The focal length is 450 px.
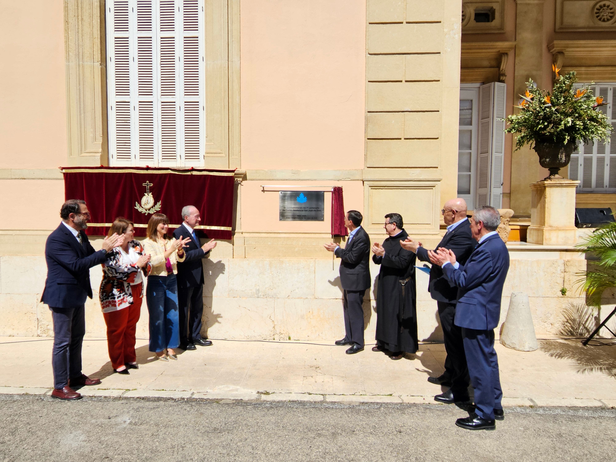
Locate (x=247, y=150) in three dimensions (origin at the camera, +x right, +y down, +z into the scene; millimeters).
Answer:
(-903, -1196, 6641)

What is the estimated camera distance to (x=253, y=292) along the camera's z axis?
21.0 ft

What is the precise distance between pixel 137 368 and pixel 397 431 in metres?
3.09

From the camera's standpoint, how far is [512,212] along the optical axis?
24.4 feet

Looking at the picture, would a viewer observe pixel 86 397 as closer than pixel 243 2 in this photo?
Yes

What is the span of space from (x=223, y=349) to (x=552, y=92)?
627 cm

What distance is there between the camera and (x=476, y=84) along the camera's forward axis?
1083 centimetres

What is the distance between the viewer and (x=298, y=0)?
21.3ft

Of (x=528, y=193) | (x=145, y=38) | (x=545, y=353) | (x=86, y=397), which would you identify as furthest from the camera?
(x=528, y=193)

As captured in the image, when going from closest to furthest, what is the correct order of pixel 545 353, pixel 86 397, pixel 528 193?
pixel 86 397 → pixel 545 353 → pixel 528 193

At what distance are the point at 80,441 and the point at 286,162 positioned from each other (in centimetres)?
433

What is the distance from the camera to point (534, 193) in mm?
7234

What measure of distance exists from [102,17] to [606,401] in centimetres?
814

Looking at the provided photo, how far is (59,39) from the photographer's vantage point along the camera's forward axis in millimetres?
6633

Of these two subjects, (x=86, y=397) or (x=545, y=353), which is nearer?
(x=86, y=397)

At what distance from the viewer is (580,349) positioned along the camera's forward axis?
19.1 feet

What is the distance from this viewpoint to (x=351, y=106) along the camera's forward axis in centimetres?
653

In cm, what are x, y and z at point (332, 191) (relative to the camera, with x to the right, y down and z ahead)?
(36, -58, 654)

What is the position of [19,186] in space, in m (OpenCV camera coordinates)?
(-4.33, -0.66, 6.70)

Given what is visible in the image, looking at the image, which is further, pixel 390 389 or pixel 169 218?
pixel 169 218

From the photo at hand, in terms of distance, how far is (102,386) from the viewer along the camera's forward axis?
4656 mm

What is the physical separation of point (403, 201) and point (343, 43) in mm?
2444

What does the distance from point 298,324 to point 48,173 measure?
14.3ft
